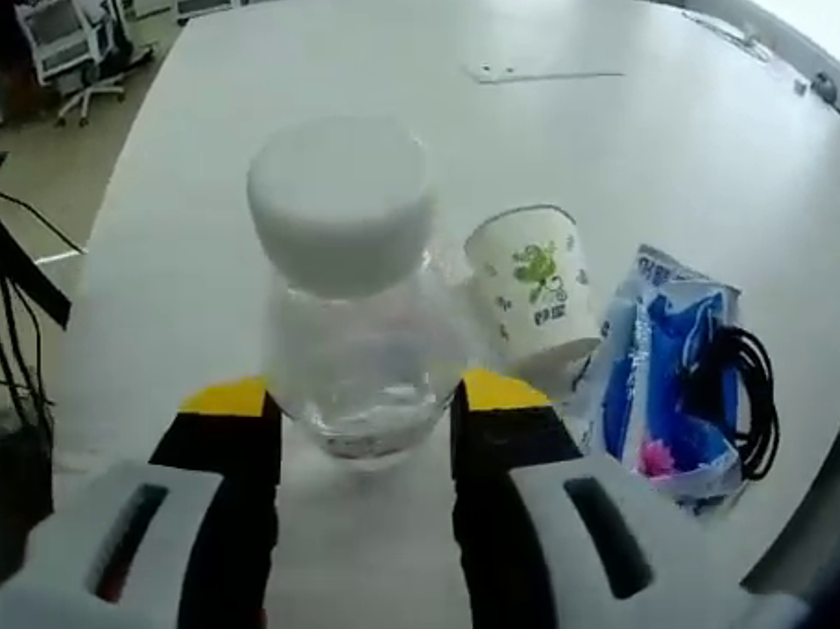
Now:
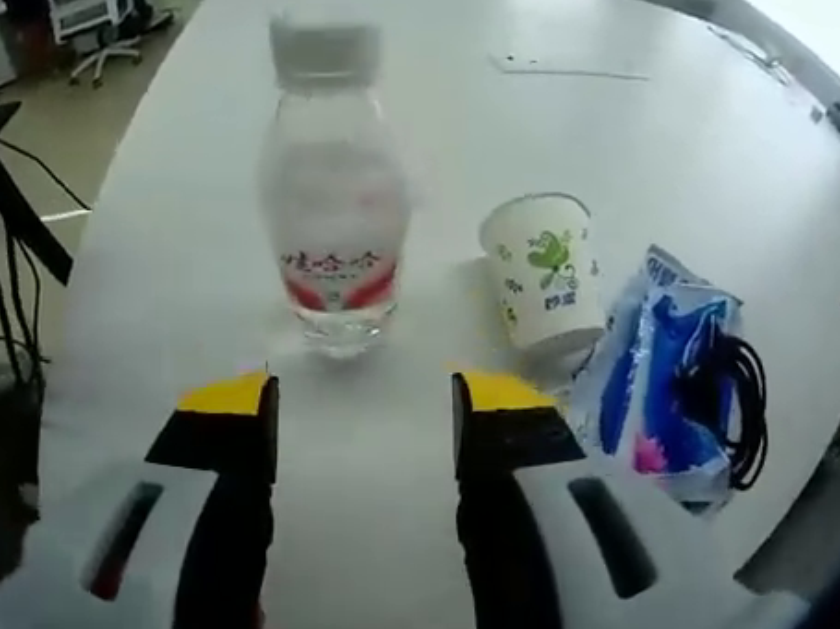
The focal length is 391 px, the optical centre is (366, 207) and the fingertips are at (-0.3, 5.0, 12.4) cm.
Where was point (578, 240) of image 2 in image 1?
[564, 251]
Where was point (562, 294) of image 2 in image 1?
[551, 307]
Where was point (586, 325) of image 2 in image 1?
[578, 337]
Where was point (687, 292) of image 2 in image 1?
[682, 288]
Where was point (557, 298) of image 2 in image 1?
[546, 312]
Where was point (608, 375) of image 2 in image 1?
[607, 380]
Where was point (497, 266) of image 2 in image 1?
[485, 284]
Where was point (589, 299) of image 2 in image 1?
[579, 310]
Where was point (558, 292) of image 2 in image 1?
[547, 305]
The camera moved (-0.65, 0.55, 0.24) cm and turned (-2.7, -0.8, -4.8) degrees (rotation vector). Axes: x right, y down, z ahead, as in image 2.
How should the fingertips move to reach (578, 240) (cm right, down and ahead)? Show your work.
In image 1: (564, 251)
Lens distortion: too large to triangulate
Depth ~ 18.5 cm
Right of the camera ~ 11.3 cm
Down from the camera ~ 1.8 cm
From the fingertips = (right, down, depth) - fingertips = (11.3, 1.8, 18.5) - (-0.3, 5.0, 12.4) = (11.6, -3.2, 6.1) cm
Between the fingers? no
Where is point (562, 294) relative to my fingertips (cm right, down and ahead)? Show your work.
In image 1: (551, 307)
Lens distortion: too large to triangulate
Depth ~ 16.9 cm
Right of the camera ~ 9.5 cm
Down from the camera ~ 4.2 cm
From the fingertips = (right, down, depth) - fingertips = (9.5, 4.2, 16.9) - (-0.3, 5.0, 12.4) = (9.8, -0.8, 4.5) cm
Between the fingers? no
